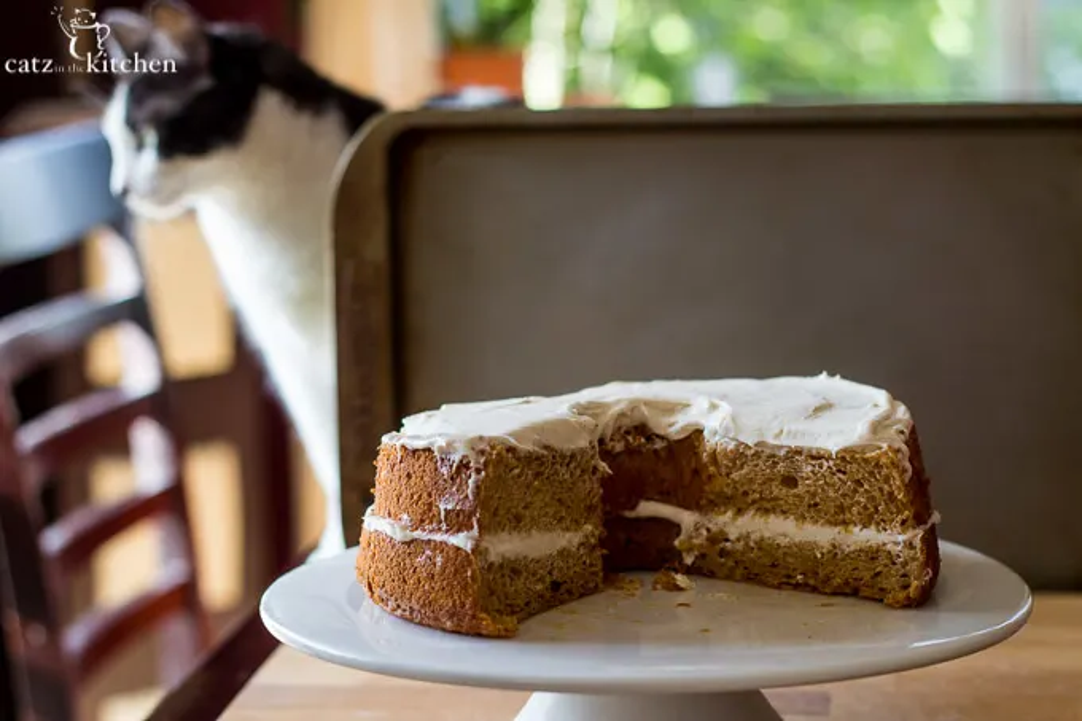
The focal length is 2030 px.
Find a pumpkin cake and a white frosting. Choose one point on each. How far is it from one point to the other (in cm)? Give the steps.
Pumpkin cake: pixel (648, 498), depth: about 84.6 cm
White frosting: pixel (670, 417), depth: about 82.9 cm
Offset in the image plane: about 3.5 cm
Depth offset = 84.6 - 82.9 = 1.7 cm
Straight-line distance = sqrt(offset in the image plane^2 + depth offset^2) = sqrt(3.5^2 + 1.7^2) = 3.9 cm
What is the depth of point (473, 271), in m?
0.940
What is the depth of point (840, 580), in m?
0.787
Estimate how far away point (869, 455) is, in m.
0.773
